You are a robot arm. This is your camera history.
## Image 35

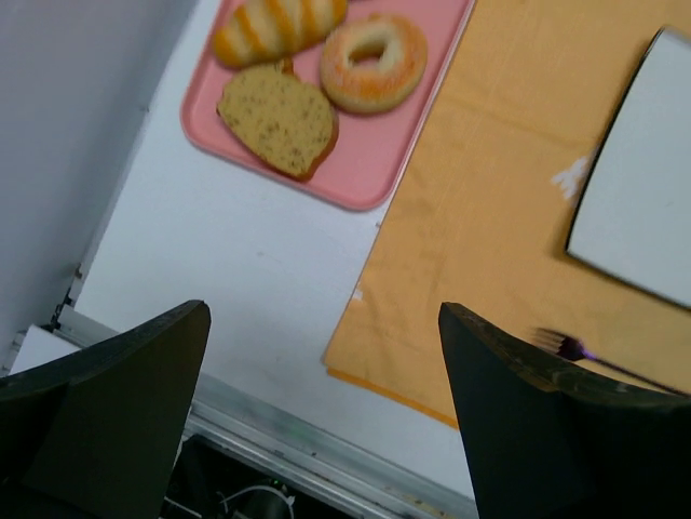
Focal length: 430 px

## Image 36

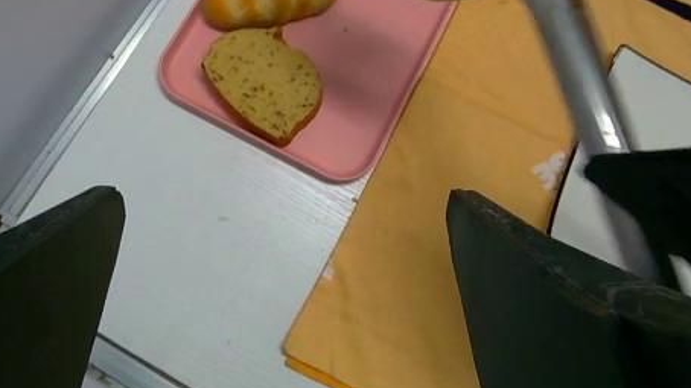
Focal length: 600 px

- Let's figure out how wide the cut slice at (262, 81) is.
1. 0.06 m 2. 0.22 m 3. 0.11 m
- 3
